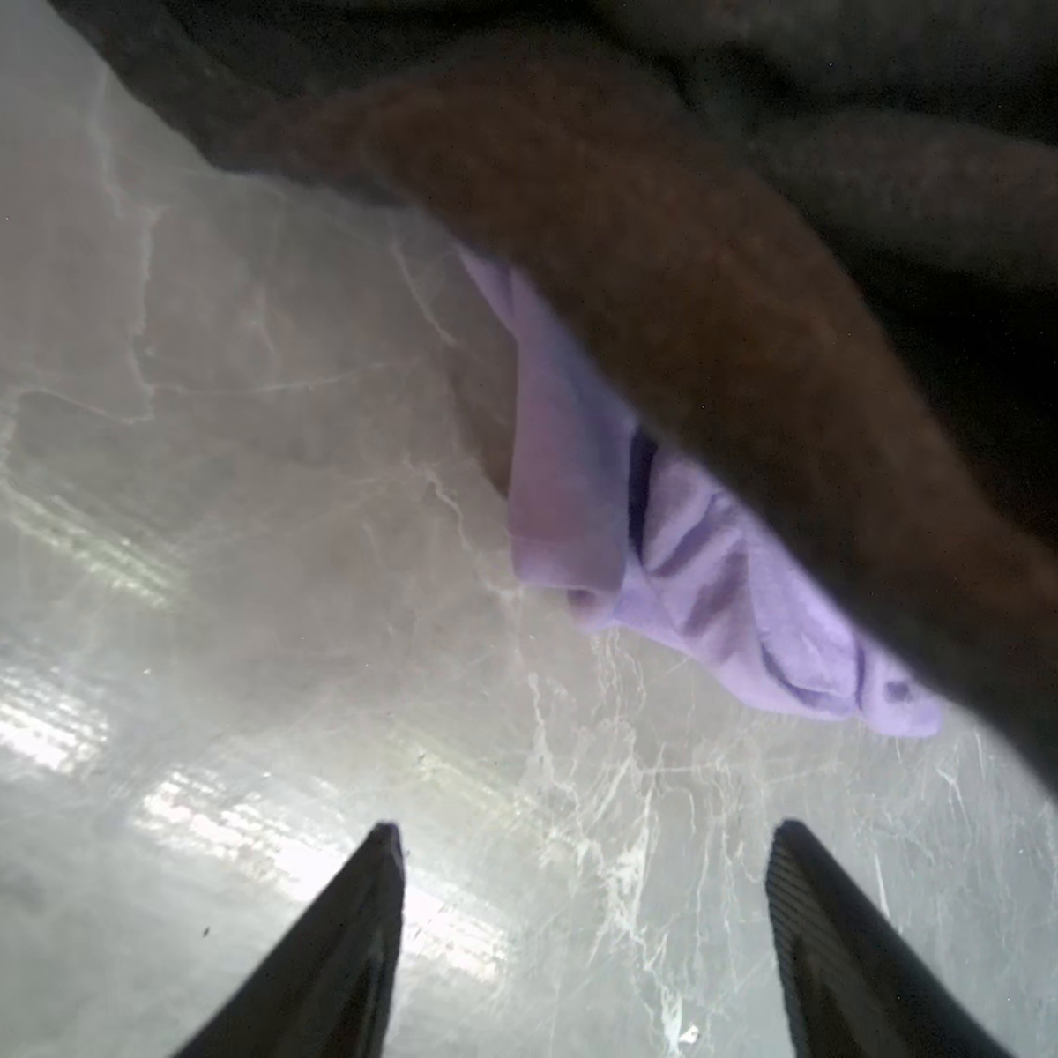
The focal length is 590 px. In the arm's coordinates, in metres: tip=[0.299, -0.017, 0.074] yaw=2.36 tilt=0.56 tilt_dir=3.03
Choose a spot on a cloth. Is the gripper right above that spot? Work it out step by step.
Cloth: at (627, 526)
Spot straight below the gripper: (478, 703)
Offset right in the picture ≈ 0.021 m
Offset up in the picture ≈ 0.046 m
Picture right, in the arm's axes = (cos(yaw), sin(yaw)) = (cos(2.36), sin(2.36)) = (-0.710, 0.704)
Picture up, in the arm's axes = (-sin(yaw), cos(yaw)) = (-0.704, -0.710)
Move = offset right * picture right + offset up * picture up = 0.021 * (-0.710, 0.704) + 0.046 * (-0.704, -0.710) = (-0.047, -0.018) m
Target = tip + move = (0.299, -0.017) + (-0.047, -0.018) = (0.252, -0.035) m
Distance to move = sqrt((-0.047)^2 + (-0.018)^2) = 0.050 m
Lined up (within 0.02 m)? 0.050 >= 0.02, so no
